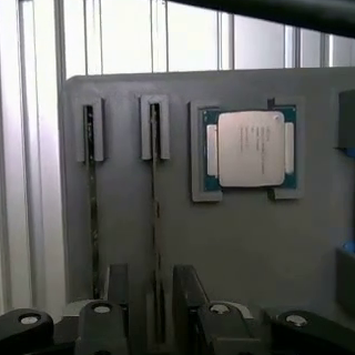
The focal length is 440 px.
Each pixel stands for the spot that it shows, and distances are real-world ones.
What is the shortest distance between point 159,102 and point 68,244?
10.3cm

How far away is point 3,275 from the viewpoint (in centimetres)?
26.0

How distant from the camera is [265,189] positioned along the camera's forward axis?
27.0 cm

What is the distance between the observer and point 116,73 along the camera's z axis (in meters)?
0.26

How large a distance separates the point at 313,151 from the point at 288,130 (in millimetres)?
27

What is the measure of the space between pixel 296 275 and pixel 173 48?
0.16 meters

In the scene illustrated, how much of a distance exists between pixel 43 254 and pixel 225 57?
0.16 m

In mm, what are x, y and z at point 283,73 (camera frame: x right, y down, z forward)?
(61, -61, 266)

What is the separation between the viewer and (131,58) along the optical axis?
0.26 m

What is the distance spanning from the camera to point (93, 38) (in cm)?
25.8

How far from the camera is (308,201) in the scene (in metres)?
0.27

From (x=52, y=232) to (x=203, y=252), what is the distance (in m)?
0.09

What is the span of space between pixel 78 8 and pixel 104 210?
0.12 m

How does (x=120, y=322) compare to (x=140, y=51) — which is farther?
(x=140, y=51)

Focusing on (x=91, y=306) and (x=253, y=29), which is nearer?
(x=91, y=306)

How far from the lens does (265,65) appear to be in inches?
10.61

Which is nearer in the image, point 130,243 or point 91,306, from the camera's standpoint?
point 91,306

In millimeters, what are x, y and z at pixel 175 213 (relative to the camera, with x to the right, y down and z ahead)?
(-2, 22, 264)

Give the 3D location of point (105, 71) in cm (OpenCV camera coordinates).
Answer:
(-4.3, -6.3, 25.8)

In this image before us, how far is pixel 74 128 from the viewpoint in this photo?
0.835 feet

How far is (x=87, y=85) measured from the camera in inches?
9.88
